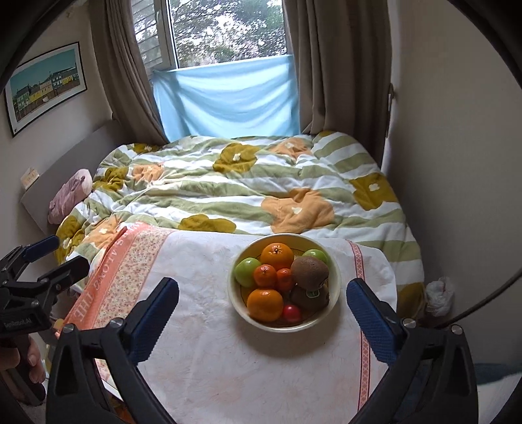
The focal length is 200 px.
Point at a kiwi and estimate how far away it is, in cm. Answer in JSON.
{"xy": [310, 273], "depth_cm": 28.7}
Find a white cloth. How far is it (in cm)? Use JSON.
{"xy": [212, 367], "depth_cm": 25.9}
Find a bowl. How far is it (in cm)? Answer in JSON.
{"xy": [299, 243], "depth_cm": 39.8}
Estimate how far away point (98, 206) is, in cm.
85.5
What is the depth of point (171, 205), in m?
0.880
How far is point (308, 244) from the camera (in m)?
0.390
